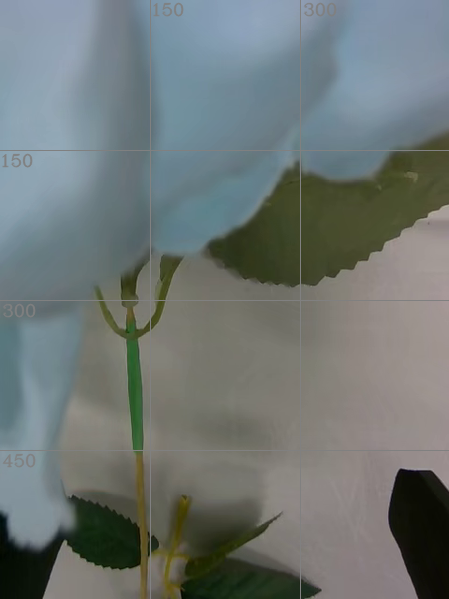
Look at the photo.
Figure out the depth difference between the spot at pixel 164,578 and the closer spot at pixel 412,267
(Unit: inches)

1.1

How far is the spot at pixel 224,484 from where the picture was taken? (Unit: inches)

6.0

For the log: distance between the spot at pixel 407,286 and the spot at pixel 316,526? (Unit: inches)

4.2

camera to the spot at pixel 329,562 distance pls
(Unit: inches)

6.2

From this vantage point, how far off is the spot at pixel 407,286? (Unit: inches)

5.4

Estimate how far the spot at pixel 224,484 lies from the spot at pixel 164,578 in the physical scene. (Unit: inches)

2.2

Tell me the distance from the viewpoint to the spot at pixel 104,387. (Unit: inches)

5.8

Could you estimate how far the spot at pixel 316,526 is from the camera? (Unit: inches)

6.1

